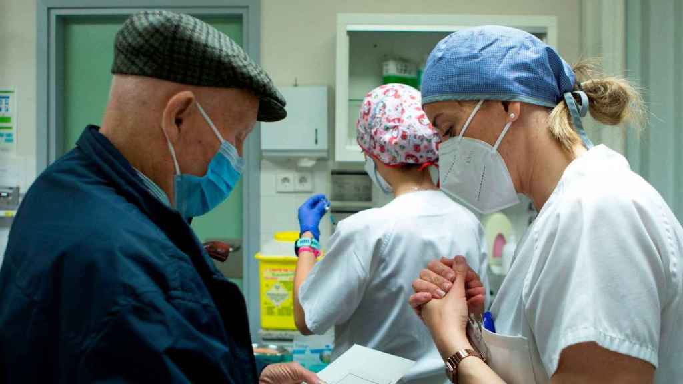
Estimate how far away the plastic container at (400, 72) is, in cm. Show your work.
Edges: (381, 72), (418, 72)
True size across the line of sight ≈ 16.3 cm
Size in the image = 418 − 381 = 37 px
Focal length ≈ 540 px
Distance = focal length × true size / size in the image = 540 × 16.3 / 37 = 237.9 cm
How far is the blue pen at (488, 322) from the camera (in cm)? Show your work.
Edges: (488, 311), (491, 332)
True size across the line of sight ≈ 3.8 cm
Size in the image = √((491 − 488)² + (332 − 311)²) = 21 px
Distance = focal length × true size / size in the image = 540 × 3.8 / 21 = 97.7 cm
